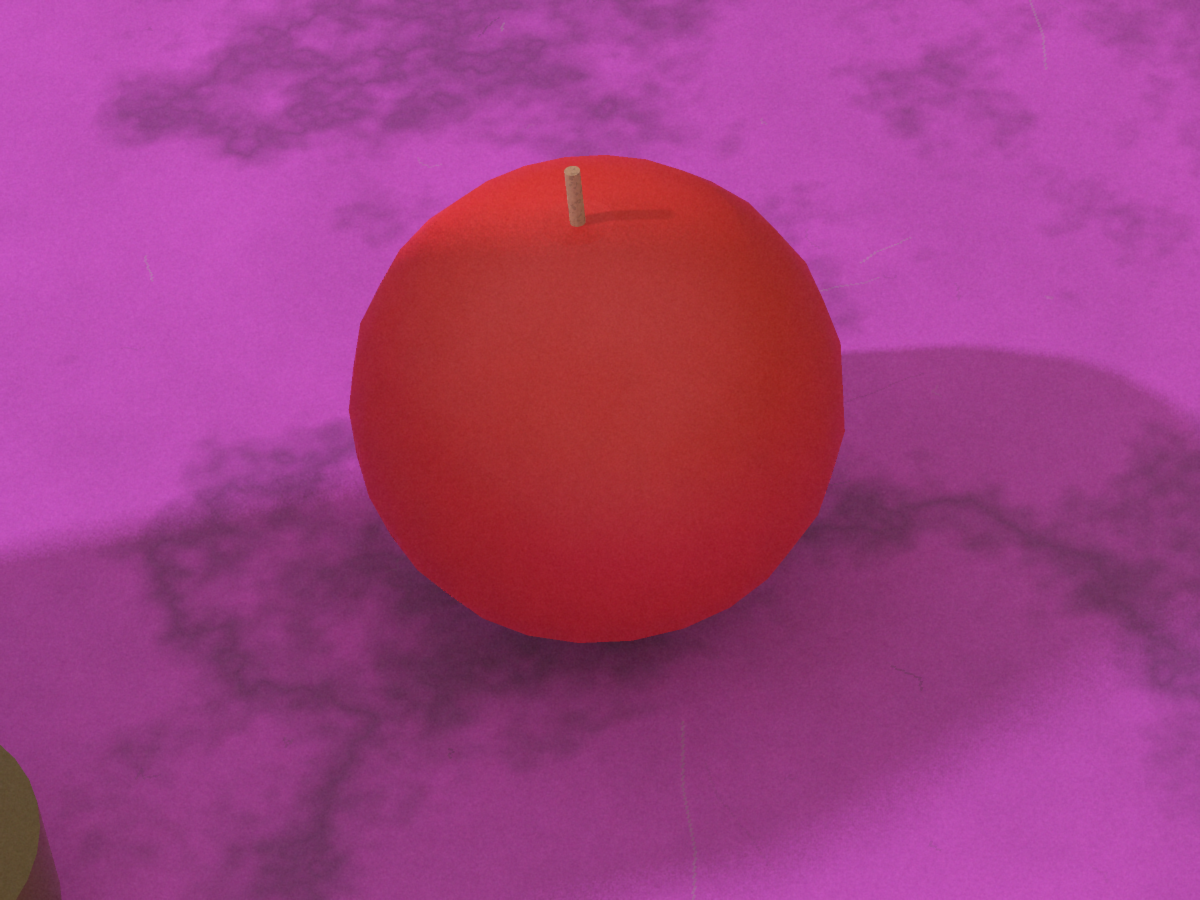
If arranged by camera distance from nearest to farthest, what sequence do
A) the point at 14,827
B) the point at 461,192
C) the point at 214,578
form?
1. the point at 14,827
2. the point at 214,578
3. the point at 461,192

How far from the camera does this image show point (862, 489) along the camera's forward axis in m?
0.628

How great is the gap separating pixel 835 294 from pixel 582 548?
12.3cm

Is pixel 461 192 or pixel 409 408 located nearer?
pixel 409 408

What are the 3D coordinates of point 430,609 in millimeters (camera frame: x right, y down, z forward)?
(-29, 27, 615)

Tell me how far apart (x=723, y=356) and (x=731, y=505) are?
24 millimetres

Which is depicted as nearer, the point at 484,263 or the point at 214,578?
the point at 484,263

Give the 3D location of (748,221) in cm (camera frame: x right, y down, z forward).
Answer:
(2.4, -3.7, 58.1)

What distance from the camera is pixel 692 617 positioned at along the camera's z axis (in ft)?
1.912

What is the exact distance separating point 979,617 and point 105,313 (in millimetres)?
183

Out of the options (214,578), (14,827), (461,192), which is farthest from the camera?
(461,192)

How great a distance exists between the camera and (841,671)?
1.957ft

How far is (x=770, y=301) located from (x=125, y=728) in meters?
0.130

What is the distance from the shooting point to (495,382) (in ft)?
1.832

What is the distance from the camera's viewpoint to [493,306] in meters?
0.562

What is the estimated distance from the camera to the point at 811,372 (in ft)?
1.879

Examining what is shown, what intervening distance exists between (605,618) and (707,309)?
5.3 centimetres

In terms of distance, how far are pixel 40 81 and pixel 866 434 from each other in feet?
0.665

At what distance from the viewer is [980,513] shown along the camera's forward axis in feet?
2.039

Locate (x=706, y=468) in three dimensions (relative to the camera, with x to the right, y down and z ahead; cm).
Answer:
(1.6, 0.3, 56.0)

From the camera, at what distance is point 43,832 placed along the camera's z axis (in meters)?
0.564

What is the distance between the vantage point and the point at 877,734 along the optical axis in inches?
23.05
